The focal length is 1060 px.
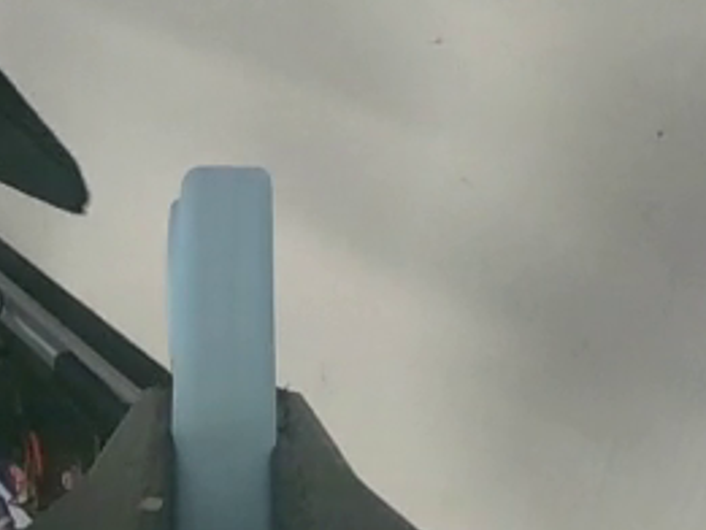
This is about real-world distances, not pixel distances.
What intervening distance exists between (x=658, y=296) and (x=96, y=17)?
0.30m

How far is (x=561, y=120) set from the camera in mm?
298

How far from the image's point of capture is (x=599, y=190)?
29.2 centimetres

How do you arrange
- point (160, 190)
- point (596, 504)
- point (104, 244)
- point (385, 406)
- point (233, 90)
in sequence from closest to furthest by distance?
point (596, 504) < point (385, 406) < point (233, 90) < point (160, 190) < point (104, 244)

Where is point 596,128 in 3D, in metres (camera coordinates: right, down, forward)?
(0.064, -0.036, 0.291)

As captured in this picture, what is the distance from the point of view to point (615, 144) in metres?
0.29

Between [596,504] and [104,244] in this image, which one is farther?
[104,244]

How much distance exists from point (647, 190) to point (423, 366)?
0.332ft

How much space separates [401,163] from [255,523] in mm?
241

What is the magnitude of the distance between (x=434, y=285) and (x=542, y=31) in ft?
0.28

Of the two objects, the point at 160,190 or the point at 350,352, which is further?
the point at 160,190

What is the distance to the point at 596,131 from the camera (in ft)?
0.95

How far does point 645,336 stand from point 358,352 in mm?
113

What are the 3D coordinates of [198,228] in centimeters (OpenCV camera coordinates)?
(-1.9, -0.5, 13.1)

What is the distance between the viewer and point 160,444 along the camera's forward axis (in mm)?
118

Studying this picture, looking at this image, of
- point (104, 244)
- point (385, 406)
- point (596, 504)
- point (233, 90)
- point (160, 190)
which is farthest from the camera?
point (104, 244)

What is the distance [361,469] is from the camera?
1.246 feet

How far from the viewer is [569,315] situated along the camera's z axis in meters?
0.30

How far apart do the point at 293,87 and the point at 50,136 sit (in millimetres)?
161

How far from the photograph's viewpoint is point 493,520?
0.34 m

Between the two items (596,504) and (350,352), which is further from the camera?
(350,352)

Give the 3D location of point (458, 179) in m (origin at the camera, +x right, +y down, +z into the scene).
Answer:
(0.031, -0.026, 0.328)

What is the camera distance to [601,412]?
0.30 m
